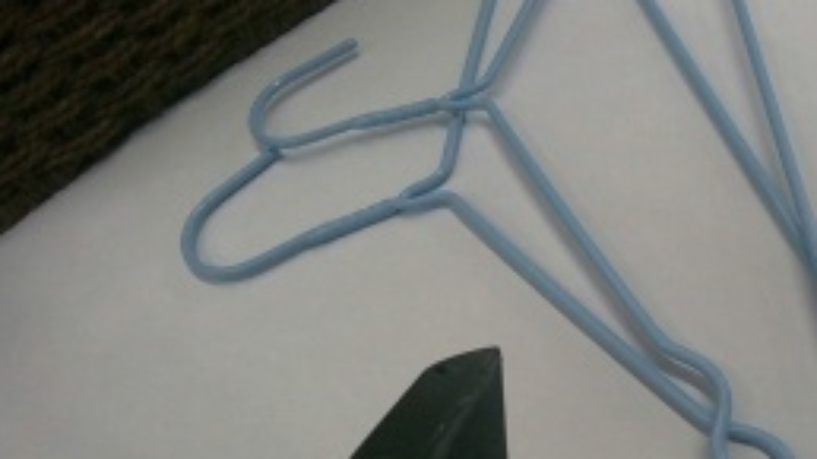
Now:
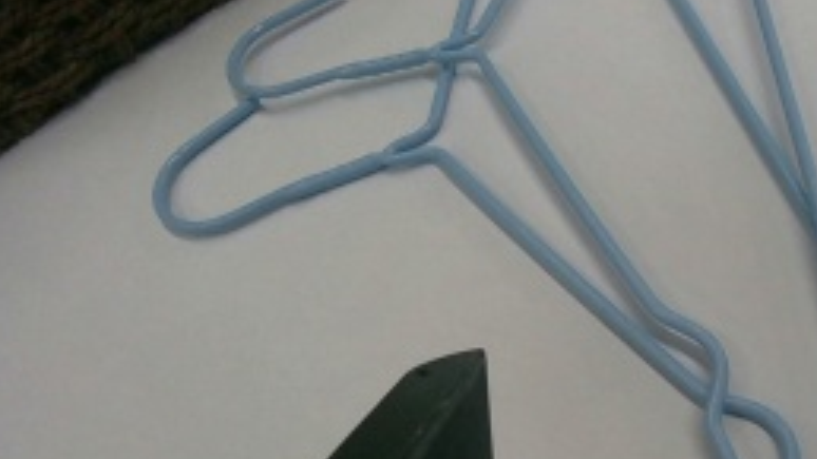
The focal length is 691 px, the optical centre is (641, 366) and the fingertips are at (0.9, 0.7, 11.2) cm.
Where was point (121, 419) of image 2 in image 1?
[154, 456]
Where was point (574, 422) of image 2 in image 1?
[585, 451]
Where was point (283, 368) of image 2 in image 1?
[306, 404]
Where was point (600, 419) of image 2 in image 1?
[609, 448]
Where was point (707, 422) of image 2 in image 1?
[712, 448]
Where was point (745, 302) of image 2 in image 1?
[745, 332]
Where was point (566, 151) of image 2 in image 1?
[571, 192]
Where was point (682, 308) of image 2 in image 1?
[685, 340]
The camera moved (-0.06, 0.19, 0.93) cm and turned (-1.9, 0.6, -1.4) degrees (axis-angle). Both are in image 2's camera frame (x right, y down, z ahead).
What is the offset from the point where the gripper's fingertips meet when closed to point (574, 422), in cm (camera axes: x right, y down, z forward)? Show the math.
Match in image 1: (585, 451)
Lens distortion: small
Corrected for the turn = (585, 451) rotated by (1.9, -0.6, 1.4) degrees = (576, 426)
Shift in y = 426 - 422 = 4 px, too small to triangulate
Depth: about 18.4 cm
Right of the camera = (x - centre x) * depth / focal length = (574 - 641) * 18.4 / 691 = -1.8 cm
Down from the camera = (y - centre y) * depth / focal length = (422 - 366) * 18.4 / 691 = 1.5 cm
From the fingertips = (right, down, depth) - fingertips = (-1.8, 1.5, 18.4) - (0.9, 0.7, 11.2) = (-2.7, 0.8, 7.2) cm
Would the fingertips close on that exact spot? no
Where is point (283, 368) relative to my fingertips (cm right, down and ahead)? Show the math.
Match in image 1: (306, 404)
Lens distortion: small
Corrected for the turn = (306, 404) rotated by (1.9, -0.6, 1.4) degrees = (297, 373)
Shift in x = 297 - 283 = 14 px
Pixels from centre = 297 - 641 = -344 px
Depth = (focal length * move right - pixels from centre * move ahead) / shift = (691 * (-0.06) - (-344) * 0.93) / 14 = (-41.46 - (-319.92)) / 14 = 278.46 / 14 = 19.9 cm
Right of the camera = (x - centre x) * depth / focal length = (283 - 641) * 19.9 / 691 = -10.3 cm
Down from the camera = (y - centre y) * depth / focal length = (368 - 366) * 19.9 / 691 = 0.1 cm
From the fingertips = (right, down, depth) - fingertips = (-10.3, 0.1, 19.9) - (0.9, 0.7, 11.2) = (-11.2, -0.6, 8.7) cm
Would the fingertips close on that exact spot? no
